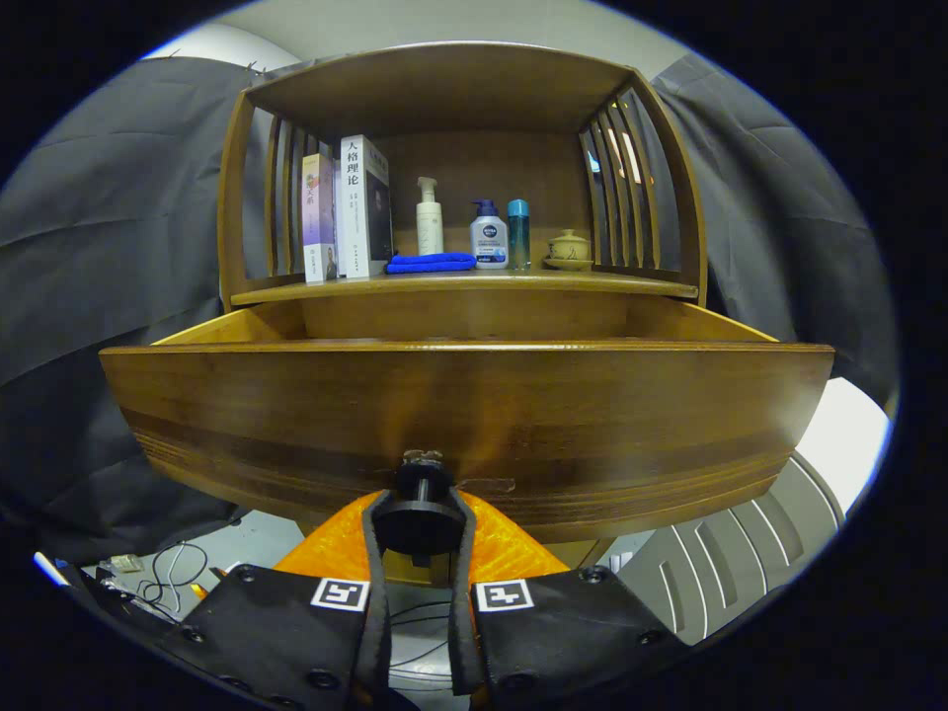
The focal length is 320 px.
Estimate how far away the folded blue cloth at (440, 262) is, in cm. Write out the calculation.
Real size ≈ 13.3 cm
Edges: (386, 265), (476, 261)
Apparent size = √((476 - 386)² + (265 - 261)²) = 90 px
Depth = focal length × real size / apparent size = 320 × 13.3 / 90 = 47.3 cm
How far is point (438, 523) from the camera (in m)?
0.106
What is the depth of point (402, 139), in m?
0.504
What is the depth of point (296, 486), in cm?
15.4
